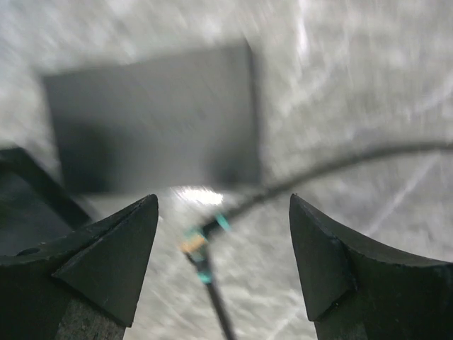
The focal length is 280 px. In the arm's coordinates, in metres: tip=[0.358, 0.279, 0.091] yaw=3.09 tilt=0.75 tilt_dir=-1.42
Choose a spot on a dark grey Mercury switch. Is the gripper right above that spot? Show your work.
Dark grey Mercury switch: pixel (167, 120)
Where the gripper would land: (238, 184)
Error right in the picture ≈ -0.051 m
Error up in the picture ≈ 0.045 m
Picture right, in the arm's axes = (cos(yaw), sin(yaw)) = (cos(3.09), sin(3.09)) = (-0.999, 0.052)
Picture up, in the arm's axes = (-sin(yaw), cos(yaw)) = (-0.052, -0.999)
Move = error right · picture right + error up · picture up = -0.051 · (-0.999, 0.052) + 0.045 · (-0.052, -0.999) = (0.049, -0.048) m
Goal = tip + move = (0.358, 0.279) + (0.049, -0.048) = (0.407, 0.231) m
Distance to move = √(0.049² + (-0.048)²) = 0.069 m
Lined up (within 0.02 m)? 0.069 ≥ 0.02, so no
